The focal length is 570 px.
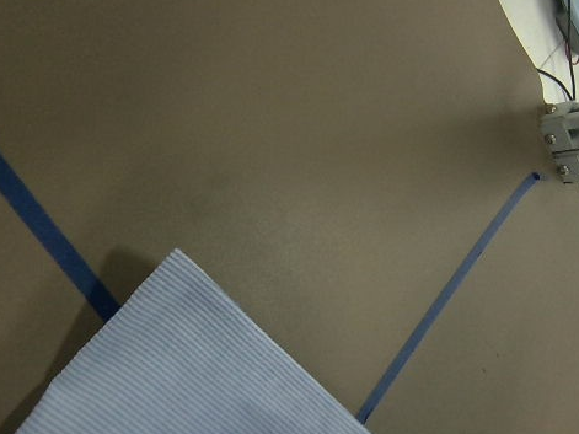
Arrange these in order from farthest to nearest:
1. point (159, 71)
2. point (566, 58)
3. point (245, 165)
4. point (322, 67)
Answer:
point (566, 58), point (322, 67), point (245, 165), point (159, 71)

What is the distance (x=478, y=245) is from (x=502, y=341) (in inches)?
3.18

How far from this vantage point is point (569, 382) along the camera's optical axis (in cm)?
51.9

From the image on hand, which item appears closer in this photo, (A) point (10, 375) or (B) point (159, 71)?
(A) point (10, 375)

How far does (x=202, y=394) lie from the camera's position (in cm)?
29.2

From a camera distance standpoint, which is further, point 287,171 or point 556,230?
point 556,230

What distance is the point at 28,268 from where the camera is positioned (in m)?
0.251

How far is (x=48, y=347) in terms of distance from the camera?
0.835ft

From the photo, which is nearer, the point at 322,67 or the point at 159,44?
the point at 159,44

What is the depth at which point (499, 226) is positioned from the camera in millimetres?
466

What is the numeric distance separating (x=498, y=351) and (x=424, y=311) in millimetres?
95

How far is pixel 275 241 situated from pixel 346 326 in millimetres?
74

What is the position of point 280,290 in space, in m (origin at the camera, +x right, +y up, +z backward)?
(-0.005, -0.042, -0.327)

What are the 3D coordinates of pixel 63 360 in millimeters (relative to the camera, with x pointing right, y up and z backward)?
(-102, -65, -259)

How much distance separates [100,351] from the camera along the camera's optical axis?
0.865 feet

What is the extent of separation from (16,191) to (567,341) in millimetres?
474

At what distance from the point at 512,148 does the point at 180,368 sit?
1.107ft

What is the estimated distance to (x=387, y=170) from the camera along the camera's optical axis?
1.281ft

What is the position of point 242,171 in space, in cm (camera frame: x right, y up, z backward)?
(-2.6, 2.6, -32.0)

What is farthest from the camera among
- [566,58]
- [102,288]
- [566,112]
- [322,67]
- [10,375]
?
[566,58]

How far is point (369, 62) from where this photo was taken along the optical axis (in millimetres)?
386

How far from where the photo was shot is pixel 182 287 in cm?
28.7

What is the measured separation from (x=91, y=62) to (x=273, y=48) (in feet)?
0.363
